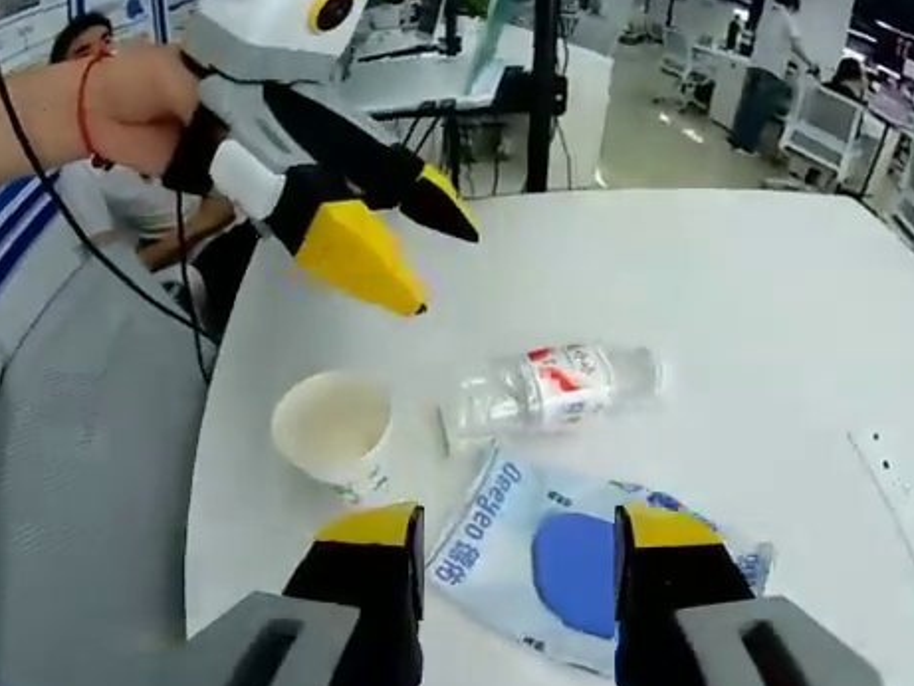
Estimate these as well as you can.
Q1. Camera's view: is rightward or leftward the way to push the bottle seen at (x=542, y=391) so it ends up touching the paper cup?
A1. leftward

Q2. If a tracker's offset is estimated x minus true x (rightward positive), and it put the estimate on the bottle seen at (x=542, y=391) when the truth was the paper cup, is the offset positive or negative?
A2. positive

